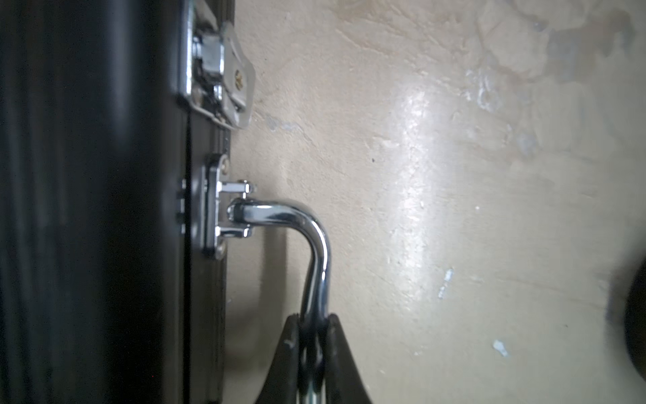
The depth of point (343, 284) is 5 inches.
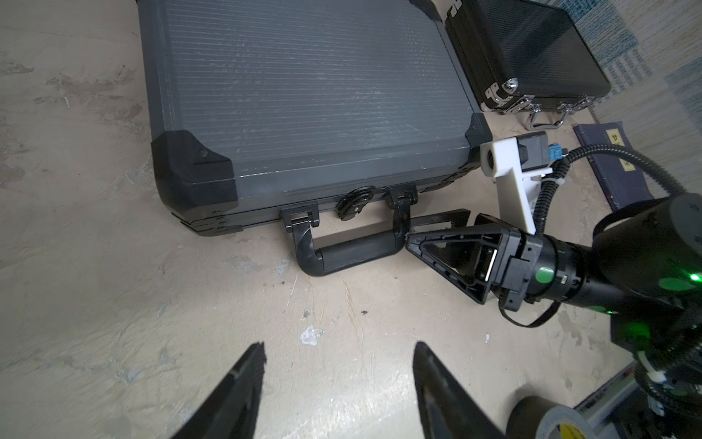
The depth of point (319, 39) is 9 inches.
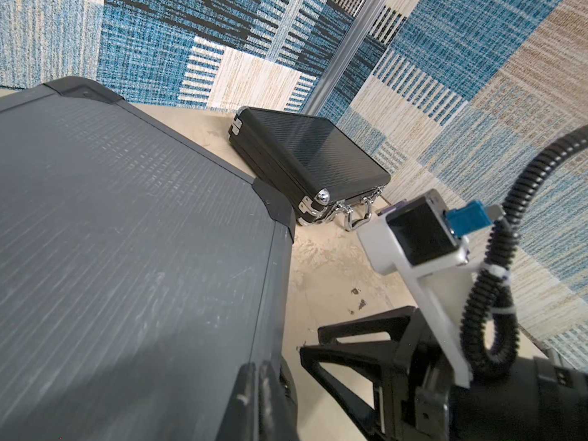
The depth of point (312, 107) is 31 inches.
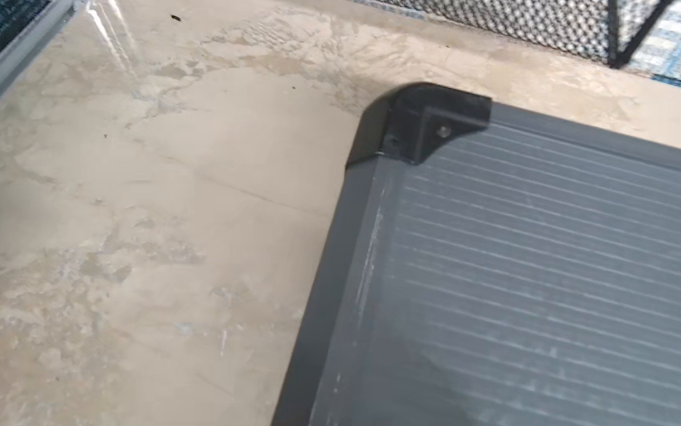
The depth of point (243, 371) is 7 inches.
